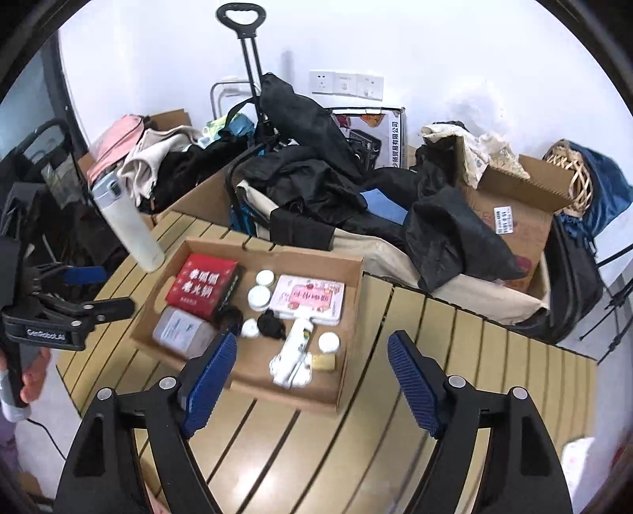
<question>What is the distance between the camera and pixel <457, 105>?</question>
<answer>approx. 49.3 cm</answer>
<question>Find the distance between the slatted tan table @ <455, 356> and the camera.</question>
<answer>approx. 30.3 cm</answer>
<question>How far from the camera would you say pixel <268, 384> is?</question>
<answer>approx. 29.9 cm</answer>
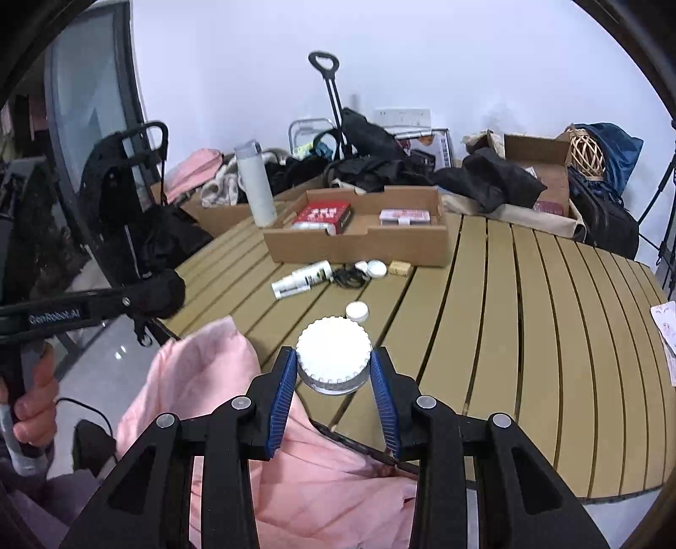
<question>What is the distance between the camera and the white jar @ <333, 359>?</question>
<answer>approx. 11.8 cm</answer>
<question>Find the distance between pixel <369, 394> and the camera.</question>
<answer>approx. 24.7 cm</answer>
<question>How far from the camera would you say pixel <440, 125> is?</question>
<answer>approx. 84.0 cm</answer>
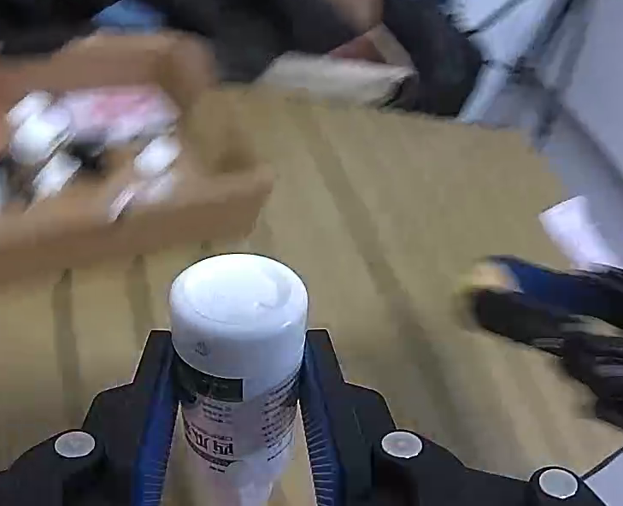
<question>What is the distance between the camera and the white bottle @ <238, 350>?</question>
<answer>approx. 10.0 cm</answer>
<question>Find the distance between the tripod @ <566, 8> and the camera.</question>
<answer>approx. 108.5 cm</answer>
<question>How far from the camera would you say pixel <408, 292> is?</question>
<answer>approx. 49.4 cm</answer>
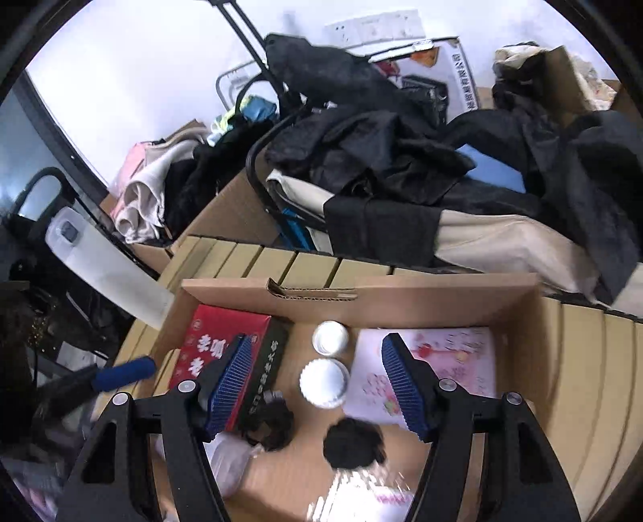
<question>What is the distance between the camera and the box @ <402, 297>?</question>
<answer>approx. 14.9 cm</answer>
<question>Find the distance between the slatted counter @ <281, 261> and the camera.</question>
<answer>approx. 29.3 cm</answer>
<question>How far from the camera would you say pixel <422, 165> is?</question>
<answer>approx. 27.0 cm</answer>
